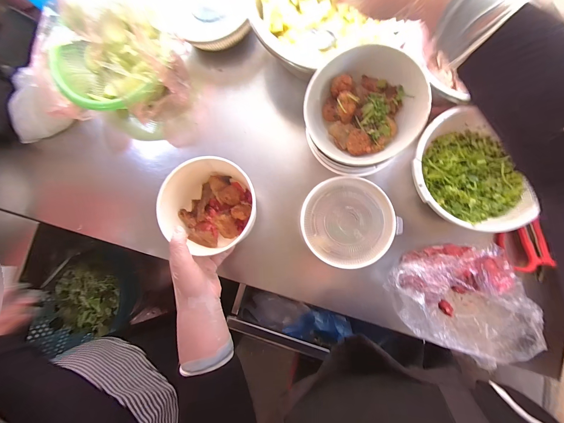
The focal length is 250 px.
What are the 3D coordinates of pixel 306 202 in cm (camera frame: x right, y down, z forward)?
(3.7, -1.4, 38.3)

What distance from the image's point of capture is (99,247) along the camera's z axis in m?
0.53

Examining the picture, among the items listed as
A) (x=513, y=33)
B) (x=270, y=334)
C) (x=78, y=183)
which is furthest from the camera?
(x=78, y=183)

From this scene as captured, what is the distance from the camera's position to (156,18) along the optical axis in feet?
1.37

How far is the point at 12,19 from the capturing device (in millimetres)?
552

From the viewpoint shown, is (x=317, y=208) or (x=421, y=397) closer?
(x=421, y=397)

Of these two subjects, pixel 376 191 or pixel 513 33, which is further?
pixel 376 191

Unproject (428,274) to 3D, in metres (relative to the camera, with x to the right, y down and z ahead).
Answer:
(0.223, 0.096, 0.378)

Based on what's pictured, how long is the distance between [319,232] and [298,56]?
1.077 ft

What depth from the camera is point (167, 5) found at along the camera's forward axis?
1.416ft

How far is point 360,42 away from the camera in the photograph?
436 millimetres

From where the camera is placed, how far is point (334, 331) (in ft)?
1.64

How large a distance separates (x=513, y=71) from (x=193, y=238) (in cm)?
40.0

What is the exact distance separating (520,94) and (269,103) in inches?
14.93

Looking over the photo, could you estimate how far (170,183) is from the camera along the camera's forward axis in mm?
353

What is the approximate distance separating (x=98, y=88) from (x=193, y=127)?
222 mm

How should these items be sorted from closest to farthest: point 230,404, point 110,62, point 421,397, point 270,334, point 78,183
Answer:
1. point 421,397
2. point 230,404
3. point 110,62
4. point 270,334
5. point 78,183

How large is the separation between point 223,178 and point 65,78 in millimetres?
351

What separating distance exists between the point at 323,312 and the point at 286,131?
371 mm

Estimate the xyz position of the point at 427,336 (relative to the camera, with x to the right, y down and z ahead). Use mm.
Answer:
(232, 199, 397)

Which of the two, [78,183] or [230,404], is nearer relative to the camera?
[230,404]

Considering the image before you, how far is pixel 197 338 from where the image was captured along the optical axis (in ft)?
1.05

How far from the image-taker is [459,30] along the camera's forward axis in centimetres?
20.9
